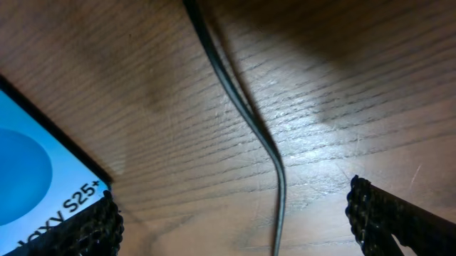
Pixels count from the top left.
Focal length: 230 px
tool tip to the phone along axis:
5.0 cm.
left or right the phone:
Left.
